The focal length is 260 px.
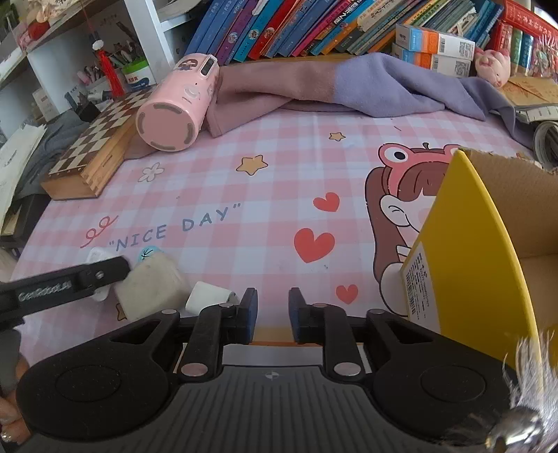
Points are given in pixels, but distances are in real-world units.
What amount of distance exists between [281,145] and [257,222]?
0.382 feet

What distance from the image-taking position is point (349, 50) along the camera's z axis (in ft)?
1.256

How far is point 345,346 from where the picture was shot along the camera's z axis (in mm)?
67

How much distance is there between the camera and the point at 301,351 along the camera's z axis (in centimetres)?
16.6

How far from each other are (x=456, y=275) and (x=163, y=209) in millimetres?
271

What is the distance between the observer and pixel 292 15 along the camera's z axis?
0.333 m

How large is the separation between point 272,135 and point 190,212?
0.145 metres

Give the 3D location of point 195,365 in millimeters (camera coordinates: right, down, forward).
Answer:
(-19, 34, 59)

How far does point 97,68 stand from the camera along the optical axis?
0.481m

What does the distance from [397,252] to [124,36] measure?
794mm

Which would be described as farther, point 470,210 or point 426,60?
point 426,60

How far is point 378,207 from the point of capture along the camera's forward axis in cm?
22.7

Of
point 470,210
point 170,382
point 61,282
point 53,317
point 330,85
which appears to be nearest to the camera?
point 170,382

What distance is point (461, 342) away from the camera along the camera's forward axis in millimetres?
88

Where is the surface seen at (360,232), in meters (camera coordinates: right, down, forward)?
(0.078, 0.000, 0.214)

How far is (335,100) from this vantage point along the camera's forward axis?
30.7 centimetres

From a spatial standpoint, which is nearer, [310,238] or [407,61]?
[310,238]

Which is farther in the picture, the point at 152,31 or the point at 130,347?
the point at 152,31

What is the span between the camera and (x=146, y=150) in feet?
1.135

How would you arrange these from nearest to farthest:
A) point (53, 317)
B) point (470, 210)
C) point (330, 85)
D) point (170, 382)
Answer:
point (170, 382)
point (470, 210)
point (53, 317)
point (330, 85)

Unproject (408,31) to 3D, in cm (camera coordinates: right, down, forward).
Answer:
(21.7, -31.2, 27.0)

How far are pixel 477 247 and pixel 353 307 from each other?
110mm

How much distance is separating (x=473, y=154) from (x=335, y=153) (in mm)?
196
